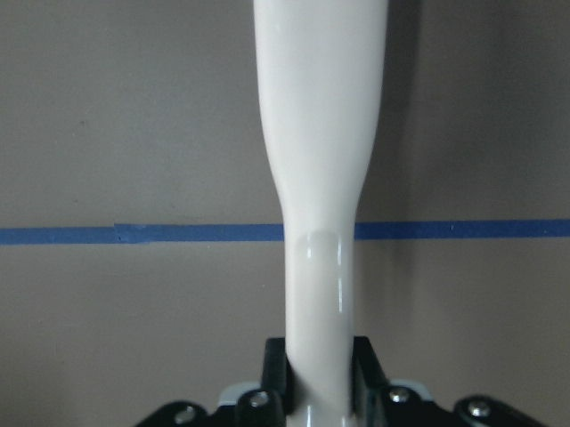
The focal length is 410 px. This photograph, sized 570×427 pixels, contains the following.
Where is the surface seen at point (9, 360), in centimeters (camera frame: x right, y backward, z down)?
(-17.1, -24.9, 9.2)

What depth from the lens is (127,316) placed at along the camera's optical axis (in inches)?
9.18

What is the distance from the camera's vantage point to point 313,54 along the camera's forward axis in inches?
5.03

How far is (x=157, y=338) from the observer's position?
239 mm

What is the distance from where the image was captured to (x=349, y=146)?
0.137 meters

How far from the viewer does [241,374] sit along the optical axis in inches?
9.74

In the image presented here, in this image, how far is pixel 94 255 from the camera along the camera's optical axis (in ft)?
0.717

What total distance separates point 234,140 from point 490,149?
0.119m

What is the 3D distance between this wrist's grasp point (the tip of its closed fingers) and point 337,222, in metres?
0.059

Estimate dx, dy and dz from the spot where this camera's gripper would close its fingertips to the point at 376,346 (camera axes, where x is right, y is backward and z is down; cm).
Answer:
(3.9, -7.7, 1.8)

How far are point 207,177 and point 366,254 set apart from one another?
0.090 meters

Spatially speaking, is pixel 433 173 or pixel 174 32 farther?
pixel 433 173

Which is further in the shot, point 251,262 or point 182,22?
point 251,262

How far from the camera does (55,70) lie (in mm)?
182

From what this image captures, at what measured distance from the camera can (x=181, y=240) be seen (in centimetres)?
21.3

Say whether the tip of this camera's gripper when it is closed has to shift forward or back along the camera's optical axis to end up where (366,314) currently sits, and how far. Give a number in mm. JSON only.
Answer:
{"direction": "forward", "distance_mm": 69}

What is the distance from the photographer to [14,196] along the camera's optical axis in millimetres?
207

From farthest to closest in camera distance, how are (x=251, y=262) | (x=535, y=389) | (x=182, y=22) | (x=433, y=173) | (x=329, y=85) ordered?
(x=535, y=389) → (x=251, y=262) → (x=433, y=173) → (x=182, y=22) → (x=329, y=85)

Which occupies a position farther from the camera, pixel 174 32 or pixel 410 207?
pixel 410 207

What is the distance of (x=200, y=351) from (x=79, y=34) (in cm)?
17.6

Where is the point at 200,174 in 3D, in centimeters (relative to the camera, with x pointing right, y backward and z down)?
(-4.3, -19.9, -1.7)

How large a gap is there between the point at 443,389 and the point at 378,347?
52mm

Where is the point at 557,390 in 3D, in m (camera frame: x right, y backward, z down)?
(0.161, -0.247, 0.109)

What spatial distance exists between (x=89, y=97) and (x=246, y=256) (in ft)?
0.347

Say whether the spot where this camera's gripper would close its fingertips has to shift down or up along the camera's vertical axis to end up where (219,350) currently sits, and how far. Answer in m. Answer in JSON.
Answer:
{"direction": "down", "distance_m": 0.022}

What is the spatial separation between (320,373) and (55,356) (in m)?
0.188

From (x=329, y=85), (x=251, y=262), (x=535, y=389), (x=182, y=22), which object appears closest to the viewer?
(x=329, y=85)
